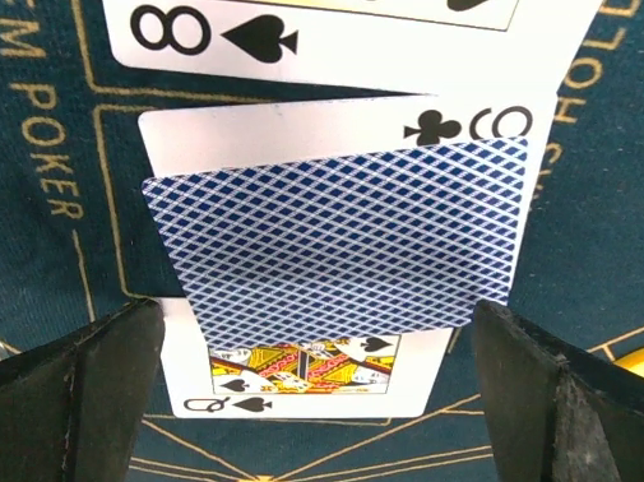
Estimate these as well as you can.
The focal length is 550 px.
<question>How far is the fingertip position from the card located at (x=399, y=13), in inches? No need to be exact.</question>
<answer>3</answer>
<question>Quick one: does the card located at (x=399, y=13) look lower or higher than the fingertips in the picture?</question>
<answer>higher</answer>
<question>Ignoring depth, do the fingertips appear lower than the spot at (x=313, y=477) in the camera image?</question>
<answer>no</answer>
